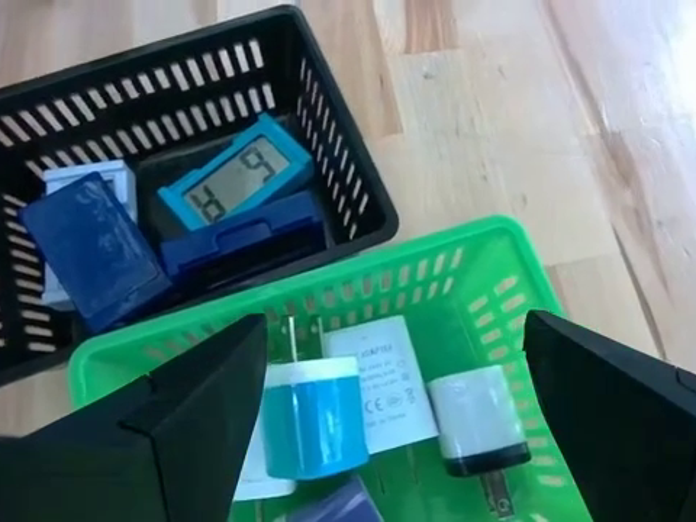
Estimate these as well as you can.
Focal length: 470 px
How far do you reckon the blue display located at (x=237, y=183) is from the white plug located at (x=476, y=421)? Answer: Approx. 0.139 meters.
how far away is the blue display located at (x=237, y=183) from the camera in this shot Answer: Approx. 0.213 meters.
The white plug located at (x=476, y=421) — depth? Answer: Approx. 0.162 meters.
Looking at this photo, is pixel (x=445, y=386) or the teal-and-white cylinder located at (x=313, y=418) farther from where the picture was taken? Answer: Pixel (x=445, y=386).
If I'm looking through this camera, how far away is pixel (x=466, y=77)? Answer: Approx. 0.247 meters.
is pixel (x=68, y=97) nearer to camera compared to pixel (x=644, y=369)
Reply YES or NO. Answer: NO.
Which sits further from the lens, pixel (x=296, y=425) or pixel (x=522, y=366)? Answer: Pixel (x=522, y=366).
